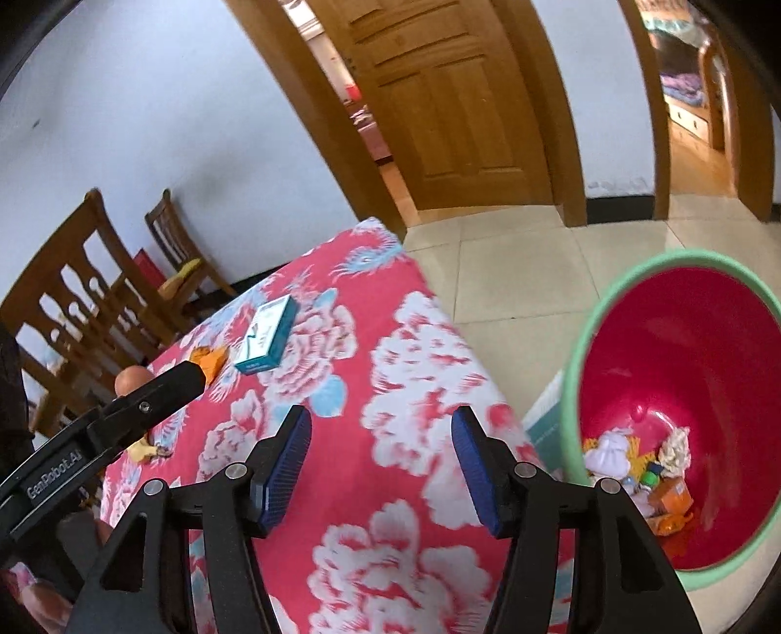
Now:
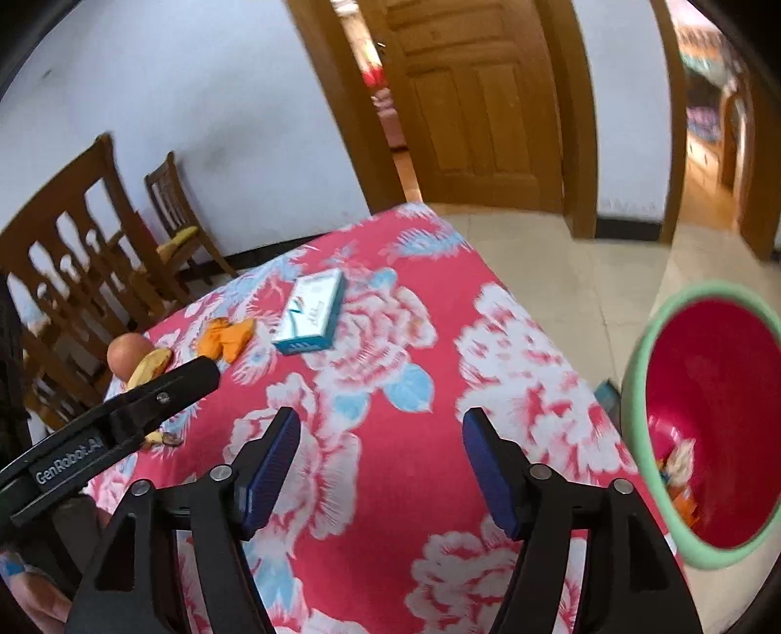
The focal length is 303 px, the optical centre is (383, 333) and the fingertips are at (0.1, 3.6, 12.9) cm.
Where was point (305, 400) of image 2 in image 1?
[255, 411]
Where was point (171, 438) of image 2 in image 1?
[163, 450]
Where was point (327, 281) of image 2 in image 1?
[278, 307]
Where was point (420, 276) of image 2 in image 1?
[355, 292]
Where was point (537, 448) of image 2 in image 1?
[429, 450]
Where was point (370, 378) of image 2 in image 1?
[302, 390]
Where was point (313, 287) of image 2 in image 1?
[267, 314]
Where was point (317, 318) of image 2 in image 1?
[264, 341]
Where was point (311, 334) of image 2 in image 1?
[259, 356]
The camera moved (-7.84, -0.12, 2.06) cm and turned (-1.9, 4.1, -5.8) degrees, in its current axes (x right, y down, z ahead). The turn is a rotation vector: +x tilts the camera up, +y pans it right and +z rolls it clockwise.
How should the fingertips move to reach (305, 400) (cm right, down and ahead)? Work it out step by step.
In image 1: (255, 411)
Lens distortion: too large to triangulate
Estimated depth: about 21.7 cm
Right of the camera: about -5.8 cm
Down from the camera: about 5.0 cm
Offset = (right, down, depth) - fingertips = (-5.8, 5.0, 21.7) - (0.1, 3.6, 12.9) = (-5.9, 1.4, 8.8) cm
If I closed now, would that point be between the fingertips? no
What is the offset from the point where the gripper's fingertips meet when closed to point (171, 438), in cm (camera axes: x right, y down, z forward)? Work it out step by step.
In image 1: (163, 450)
Lens distortion: too large to triangulate
Estimated depth: about 21.9 cm
Right of the camera: about -19.8 cm
Down from the camera: about 9.8 cm
Offset = (right, down, depth) - fingertips = (-19.8, 9.8, 21.9) - (0.1, 3.6, 12.9) = (-19.9, 6.2, 9.0) cm
If I closed now, would that point be between the fingertips? no
